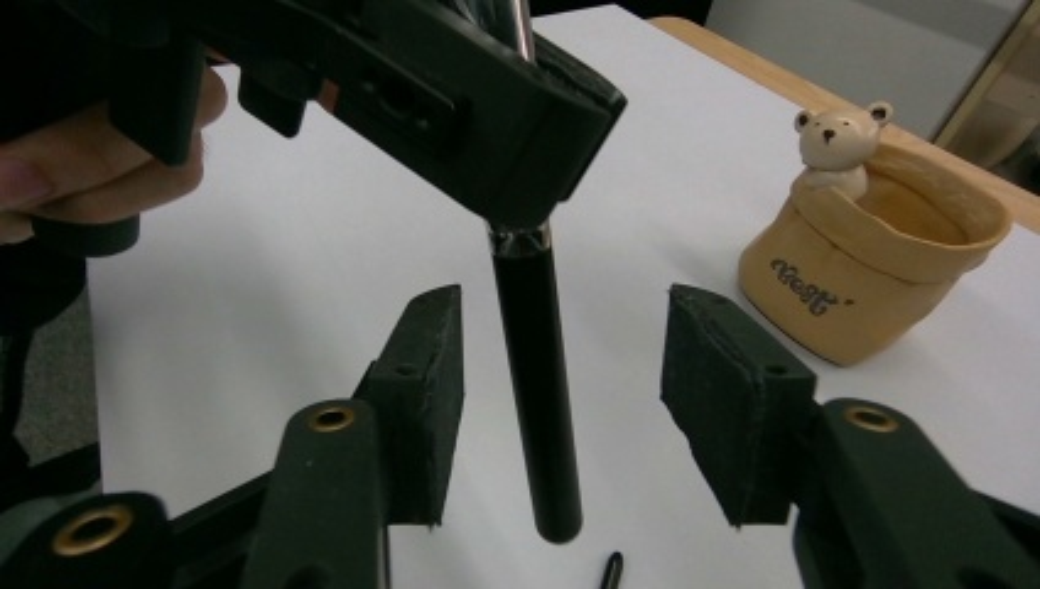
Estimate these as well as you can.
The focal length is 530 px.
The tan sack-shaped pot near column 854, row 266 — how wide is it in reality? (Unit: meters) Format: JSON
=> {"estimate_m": 0.097}
